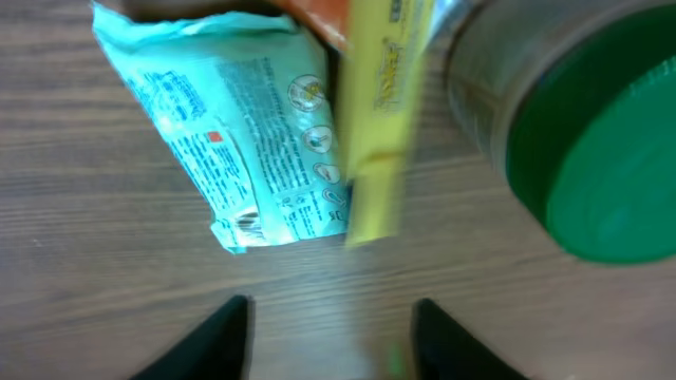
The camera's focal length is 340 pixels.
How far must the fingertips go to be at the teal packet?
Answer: 89 mm.
